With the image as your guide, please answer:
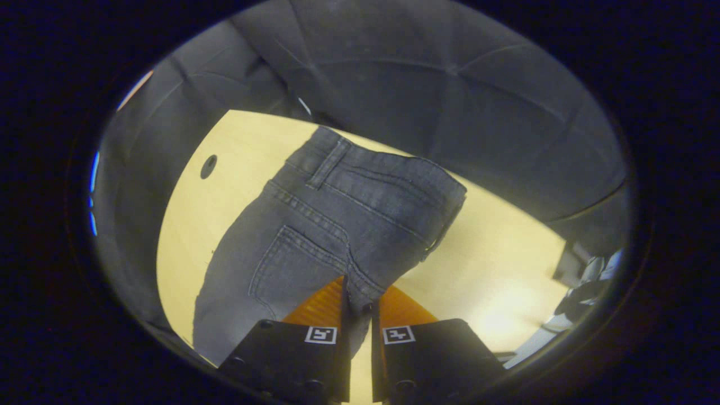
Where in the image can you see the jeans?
[349, 214]

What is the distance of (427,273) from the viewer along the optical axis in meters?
0.157

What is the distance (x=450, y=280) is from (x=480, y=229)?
0.063m

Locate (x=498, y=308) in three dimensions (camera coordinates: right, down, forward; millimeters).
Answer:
(146, 102, 124)

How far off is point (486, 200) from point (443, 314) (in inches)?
5.31

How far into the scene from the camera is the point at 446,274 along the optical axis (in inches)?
5.96

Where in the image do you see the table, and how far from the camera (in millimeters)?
[507,270], 131 millimeters

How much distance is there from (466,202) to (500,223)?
4.4cm

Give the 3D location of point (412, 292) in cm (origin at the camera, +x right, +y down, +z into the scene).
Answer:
(5.4, 7.7, 15.7)

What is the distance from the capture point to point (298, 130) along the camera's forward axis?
22.3 cm

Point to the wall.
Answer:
(450, 84)

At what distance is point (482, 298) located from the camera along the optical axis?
0.440 ft

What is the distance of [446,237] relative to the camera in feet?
0.517

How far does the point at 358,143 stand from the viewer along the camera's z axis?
19.9 centimetres

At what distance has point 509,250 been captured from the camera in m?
0.134

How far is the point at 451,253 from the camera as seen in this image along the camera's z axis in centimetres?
15.4

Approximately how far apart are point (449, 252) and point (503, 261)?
6.3 cm
